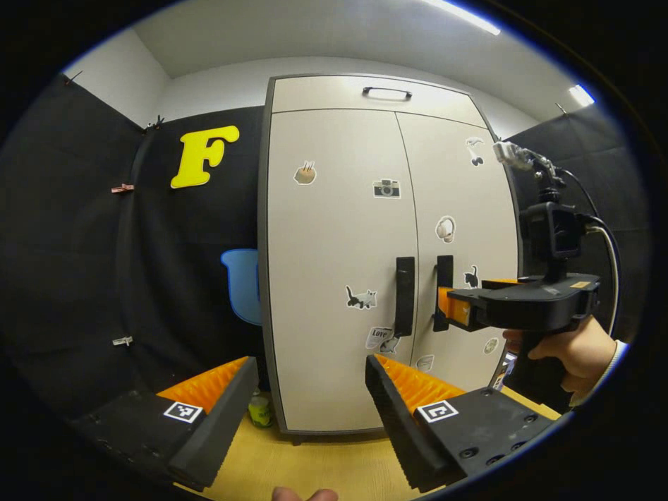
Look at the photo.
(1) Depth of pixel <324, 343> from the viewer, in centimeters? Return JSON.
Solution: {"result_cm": 36.7}
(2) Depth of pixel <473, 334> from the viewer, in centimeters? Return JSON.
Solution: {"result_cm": 37.0}
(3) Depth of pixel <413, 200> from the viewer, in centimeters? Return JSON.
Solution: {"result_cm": 38.0}
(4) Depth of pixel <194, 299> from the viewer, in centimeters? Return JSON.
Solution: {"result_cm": 71.6}
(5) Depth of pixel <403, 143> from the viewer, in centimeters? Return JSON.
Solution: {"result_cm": 38.2}
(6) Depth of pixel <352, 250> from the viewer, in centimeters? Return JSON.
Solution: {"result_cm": 37.1}
